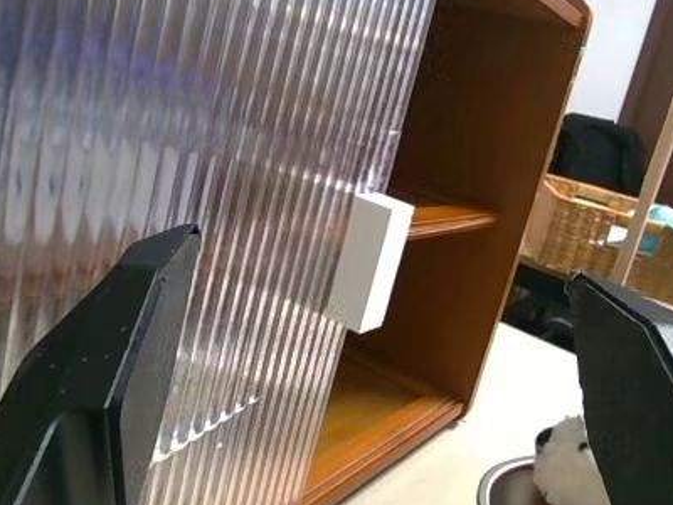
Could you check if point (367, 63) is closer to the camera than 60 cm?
yes
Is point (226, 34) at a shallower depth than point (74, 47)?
no
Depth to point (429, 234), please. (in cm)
38.7 cm
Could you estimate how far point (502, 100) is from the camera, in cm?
46.3 cm
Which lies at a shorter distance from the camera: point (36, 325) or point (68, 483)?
point (68, 483)
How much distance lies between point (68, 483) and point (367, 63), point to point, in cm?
21.3 cm
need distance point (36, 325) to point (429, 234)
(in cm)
24.9 cm
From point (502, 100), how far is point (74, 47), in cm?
35.9 cm
